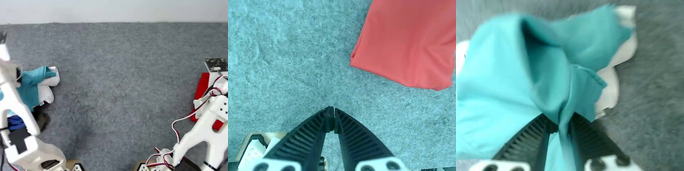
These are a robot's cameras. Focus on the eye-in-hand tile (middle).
The distance from the red shirt at [409, 42] to pixel [375, 79] is 6.9 centimetres.
Looking through the camera, the red shirt at [409, 42] is about 20.5 centimetres away.
The distance between the lens and pixel [250, 29] is 21.3 centimetres.
Pixel [340, 7] appears at a camera distance of 21.3 centimetres.
Comparing how far pixel [375, 79] and pixel [388, 50] are from the camera, the farther is pixel [375, 79].
The camera sees pixel [410, 124] at a depth of 27.3 centimetres.
In camera coordinates, pixel [373, 6] has a depth of 19.1 centimetres.
The estimated depth of pixel [309, 18] from the camera is 21.4 centimetres.
